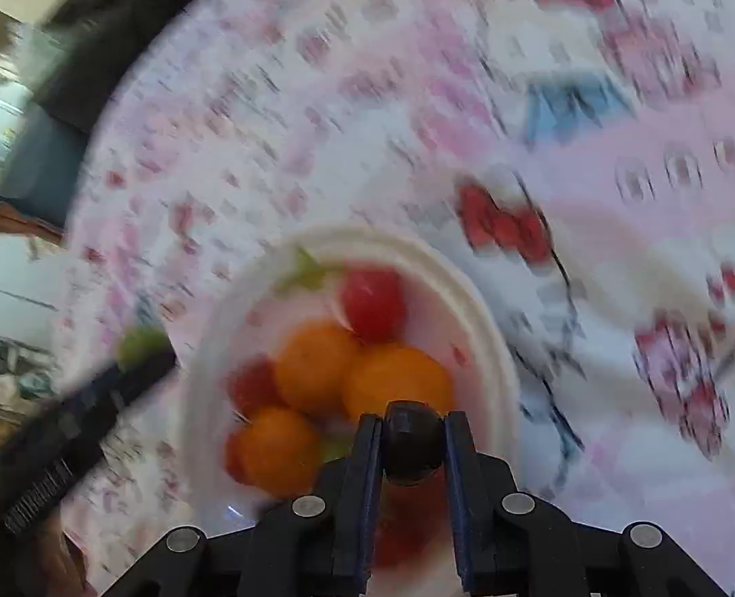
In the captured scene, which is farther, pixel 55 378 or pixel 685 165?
pixel 55 378

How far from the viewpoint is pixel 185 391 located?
0.781ft

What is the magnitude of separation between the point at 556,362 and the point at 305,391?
10.4cm

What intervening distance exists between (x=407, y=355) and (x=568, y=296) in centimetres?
6.4

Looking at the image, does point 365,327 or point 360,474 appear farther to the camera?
point 365,327

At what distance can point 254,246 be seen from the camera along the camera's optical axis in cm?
25.3

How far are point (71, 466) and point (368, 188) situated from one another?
7.07 inches

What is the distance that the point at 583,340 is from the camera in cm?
13.4

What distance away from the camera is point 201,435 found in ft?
0.757

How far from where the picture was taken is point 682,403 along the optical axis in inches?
4.23

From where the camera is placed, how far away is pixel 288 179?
0.254 meters

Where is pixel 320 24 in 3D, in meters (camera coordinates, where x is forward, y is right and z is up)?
(0.313, -0.047, 0.243)

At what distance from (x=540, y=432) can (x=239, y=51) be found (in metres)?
0.459

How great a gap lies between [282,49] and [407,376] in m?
0.333

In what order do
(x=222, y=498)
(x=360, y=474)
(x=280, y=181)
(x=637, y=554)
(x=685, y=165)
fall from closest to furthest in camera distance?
(x=637, y=554), (x=360, y=474), (x=685, y=165), (x=222, y=498), (x=280, y=181)

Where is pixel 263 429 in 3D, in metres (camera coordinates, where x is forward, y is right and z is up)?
(0.180, -0.048, -0.058)

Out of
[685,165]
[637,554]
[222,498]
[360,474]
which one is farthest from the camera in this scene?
[222,498]

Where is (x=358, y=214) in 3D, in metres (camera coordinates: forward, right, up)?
(0.207, -0.005, 0.042)

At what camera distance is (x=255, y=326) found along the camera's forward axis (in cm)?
23.8

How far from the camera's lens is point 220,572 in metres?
0.064

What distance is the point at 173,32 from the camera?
0.476 metres

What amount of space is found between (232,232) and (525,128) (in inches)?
7.71

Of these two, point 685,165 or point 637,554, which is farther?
point 685,165
